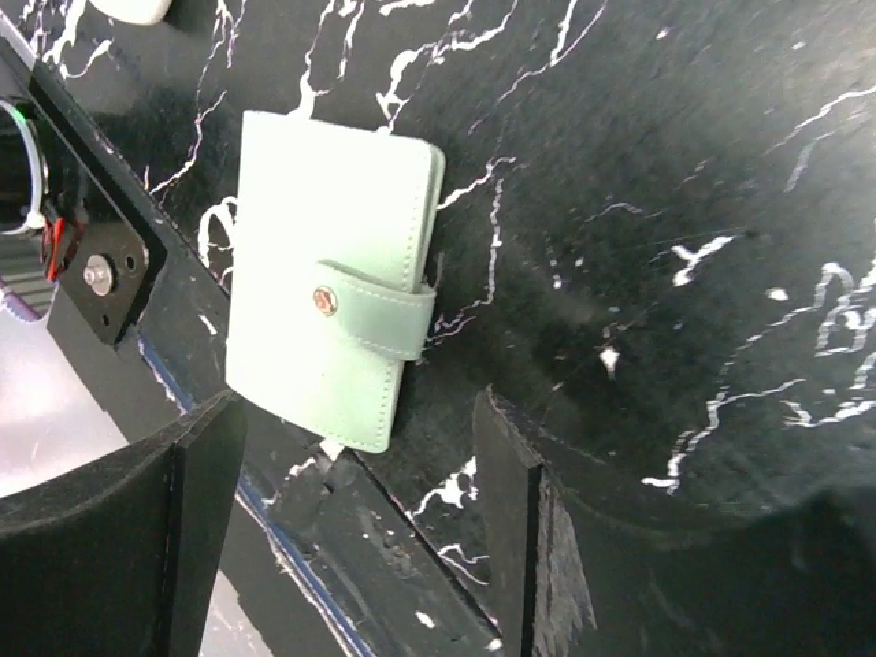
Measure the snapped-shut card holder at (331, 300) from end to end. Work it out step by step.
Real size ≈ 10.3 cm
Edge pixels: (319, 433), (345, 128)
Size in the image = √((345 − 319)² + (433 − 128)²) = 306 px
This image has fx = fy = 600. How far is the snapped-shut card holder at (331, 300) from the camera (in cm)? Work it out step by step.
Depth = focal length × real size / size in the image = 600 × 10.3 / 306 = 20.2 cm
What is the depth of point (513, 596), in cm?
10.6
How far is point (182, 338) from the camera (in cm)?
27.5
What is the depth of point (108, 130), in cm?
26.7
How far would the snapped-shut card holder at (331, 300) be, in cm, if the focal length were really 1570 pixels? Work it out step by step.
Depth = focal length × real size / size in the image = 1570 × 10.3 / 306 = 52.8 cm
